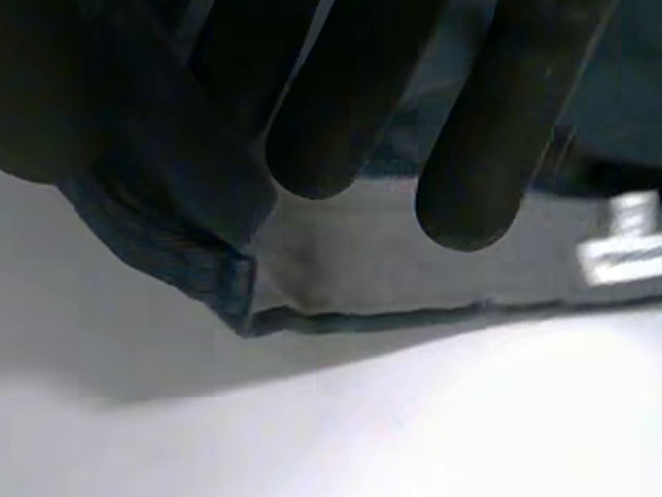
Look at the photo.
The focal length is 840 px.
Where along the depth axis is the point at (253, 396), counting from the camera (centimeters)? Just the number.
20.4
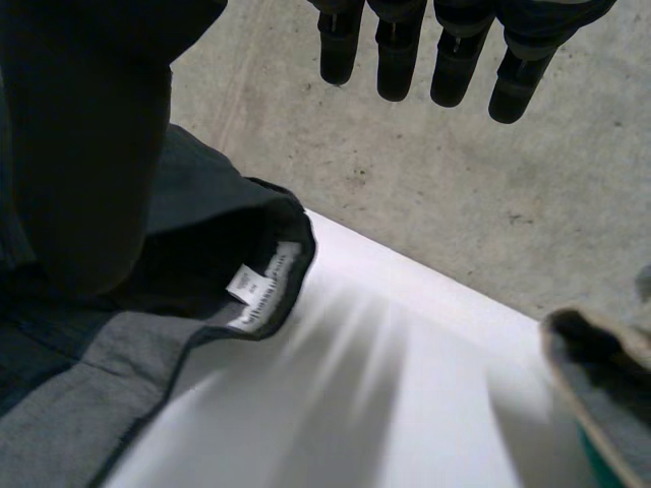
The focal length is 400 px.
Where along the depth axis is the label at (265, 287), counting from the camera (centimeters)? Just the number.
23.9
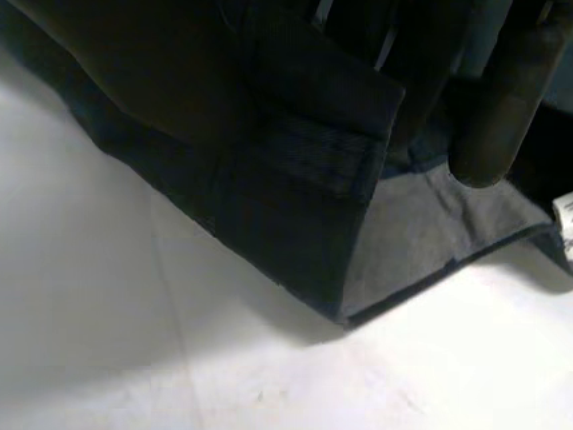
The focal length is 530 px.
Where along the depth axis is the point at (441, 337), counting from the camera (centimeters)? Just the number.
18.7
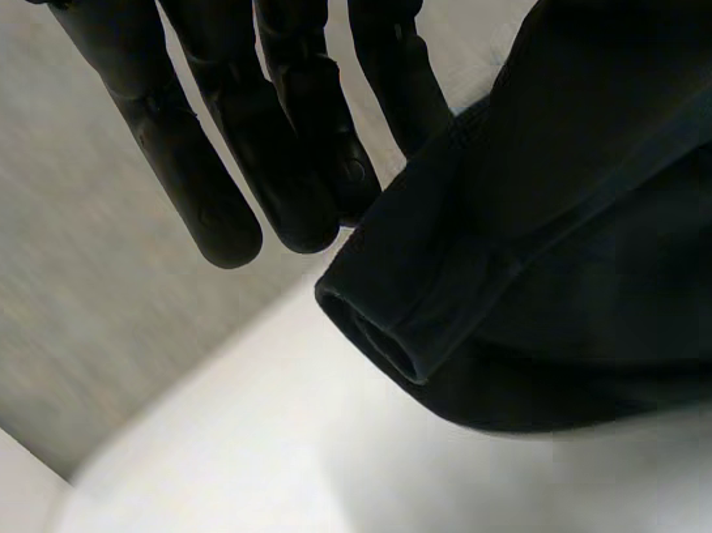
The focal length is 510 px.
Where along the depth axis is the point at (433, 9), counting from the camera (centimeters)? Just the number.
67.0
